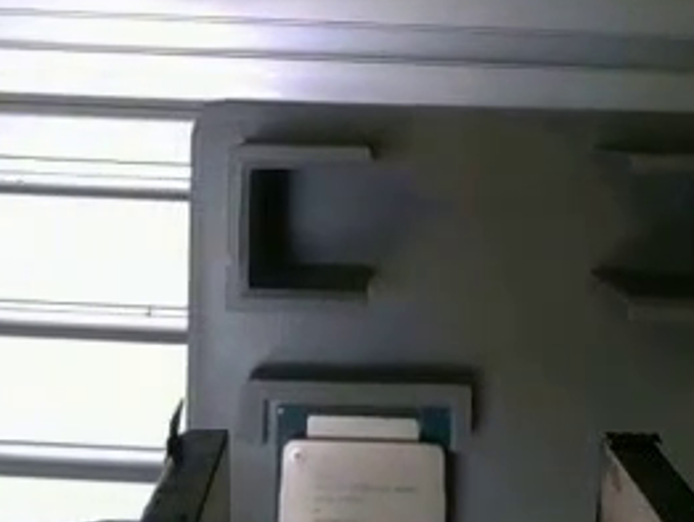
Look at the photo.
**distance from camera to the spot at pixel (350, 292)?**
Roughly 9.9 inches from the viewpoint.

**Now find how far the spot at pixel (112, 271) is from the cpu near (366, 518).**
roughly 3.7 inches

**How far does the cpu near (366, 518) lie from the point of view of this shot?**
Somewhere near 10.9 inches.

